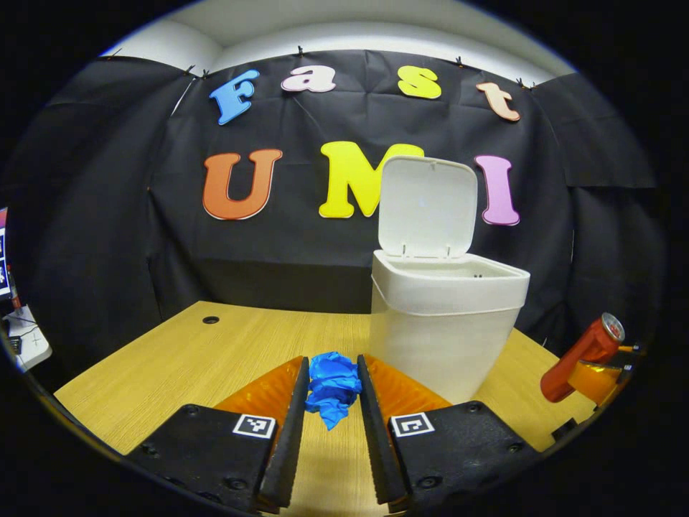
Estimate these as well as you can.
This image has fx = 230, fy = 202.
Distance from the crumpled paper at (332,388) to pixel (168,220)?
89.6 cm
Is the crumpled paper at (332,388) in excess of 8 cm from the lens? (Y/N)
Y
If I'm looking through this camera, how far away is pixel (197,295)?
74.1 cm
distance from camera to the bin at (446,327)?
21.8 cm
